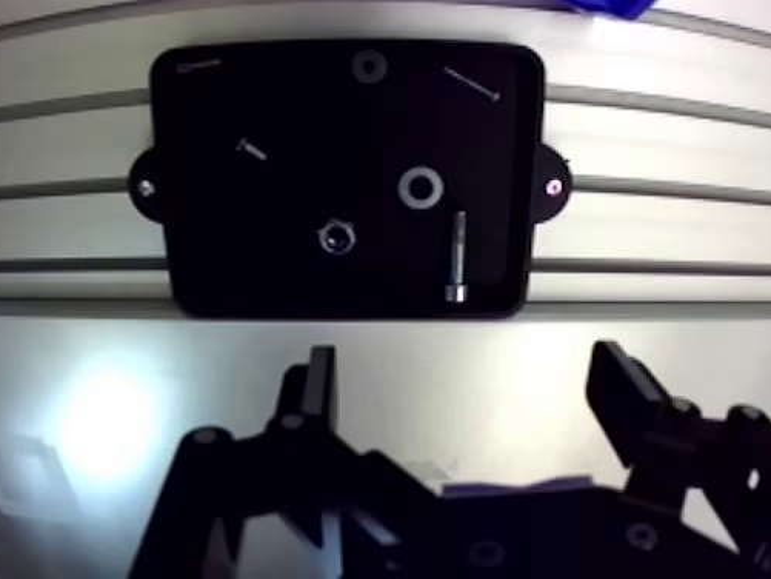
Is the black tray at pixel (222, 231) small enough across to fit a 10 cm opening? Return a boolean.
False

Which is nearer in depth, the black tray at pixel (222, 231) or the smooth plate at pixel (97, 418)?
The black tray.

How far is the long thin screw at pixel (474, 83) away from the short screw at pixel (253, 148)? Round it.
About 12 cm.

Compute the norm of the vector from the smooth plate at pixel (97, 418) to the nut at pixel (334, 236). Round it.
About 22 cm.

